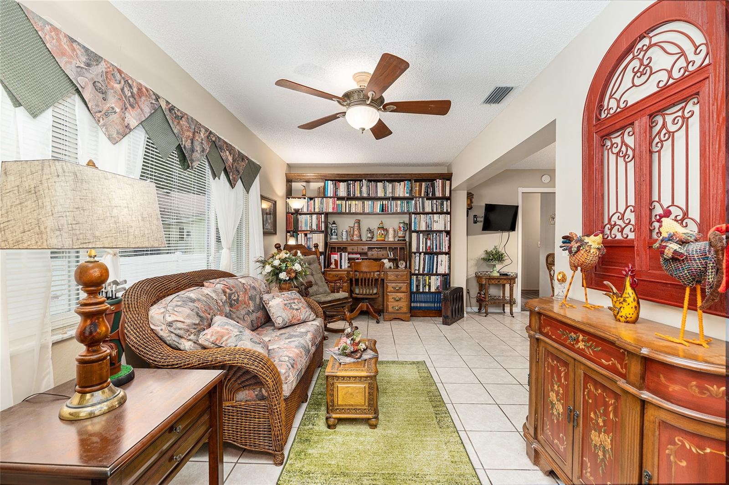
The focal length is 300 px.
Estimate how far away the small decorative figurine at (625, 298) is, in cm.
140.0
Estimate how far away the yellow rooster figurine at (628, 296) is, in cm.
140.0
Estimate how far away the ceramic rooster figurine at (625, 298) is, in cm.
140.0
